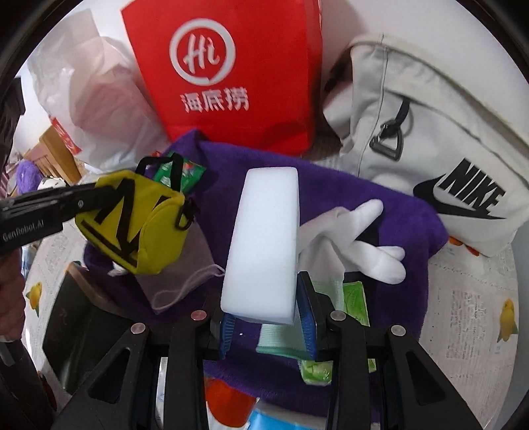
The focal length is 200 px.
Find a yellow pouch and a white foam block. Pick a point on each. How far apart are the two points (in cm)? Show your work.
Yellow pouch: pixel (116, 227), depth ≈ 12.8 cm
White foam block: pixel (261, 268), depth ≈ 8.4 cm
Difference across the image ≈ 11.8 cm
Depth difference = 12.8 - 8.4 = 4.4 cm
Distance = sqrt(difference across the image^2 + depth difference^2) = sqrt(11.8^2 + 4.4^2) = 12.6 cm
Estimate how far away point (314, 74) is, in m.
0.177
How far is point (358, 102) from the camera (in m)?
0.167
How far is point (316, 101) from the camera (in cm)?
21.0
